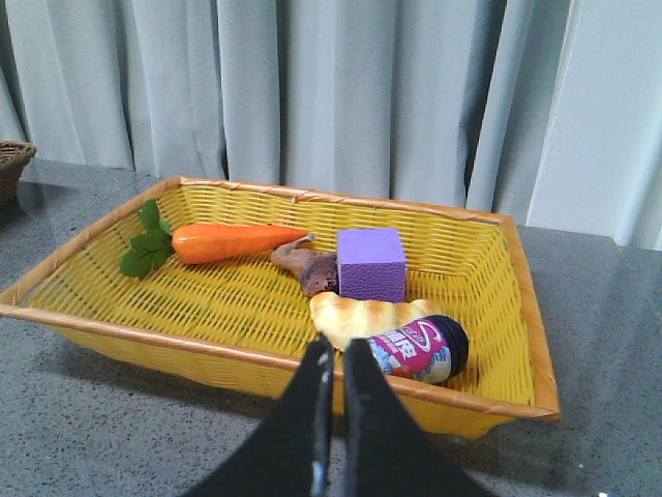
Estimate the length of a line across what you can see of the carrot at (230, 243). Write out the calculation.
Real size ~ 11.1 cm
Endpoints: (172, 243), (282, 243)
Apparent size = 282 - 172 = 110 px
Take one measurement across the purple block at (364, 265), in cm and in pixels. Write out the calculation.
Real size ~ 5.9 cm
Endpoints: (338, 265), (405, 265)
Apparent size = 405 - 338 = 67 px
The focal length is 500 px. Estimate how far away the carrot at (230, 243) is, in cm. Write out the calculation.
Depth = focal length * real size / apparent size = 500 * 11.1 / 110 = 50.5 cm
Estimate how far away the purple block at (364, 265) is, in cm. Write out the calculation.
Depth = focal length * real size / apparent size = 500 * 5.9 / 67 = 44.0 cm
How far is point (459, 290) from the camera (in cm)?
50.9
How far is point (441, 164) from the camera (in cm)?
68.1
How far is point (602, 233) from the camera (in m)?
0.678
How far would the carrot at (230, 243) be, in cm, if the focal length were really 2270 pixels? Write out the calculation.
Depth = focal length * real size / apparent size = 2270 * 11.1 / 110 = 229.1 cm
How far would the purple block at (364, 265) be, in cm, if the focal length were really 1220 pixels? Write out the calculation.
Depth = focal length * real size / apparent size = 1220 * 5.9 / 67 = 107.4 cm
